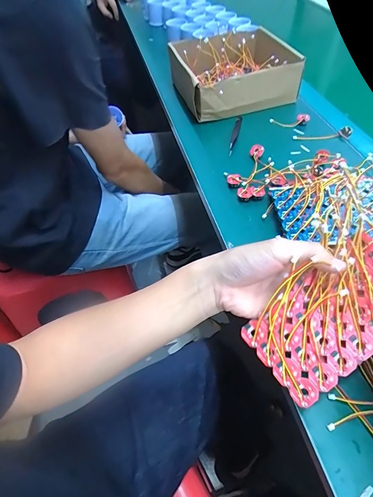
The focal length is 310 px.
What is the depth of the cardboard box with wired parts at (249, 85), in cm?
55.7
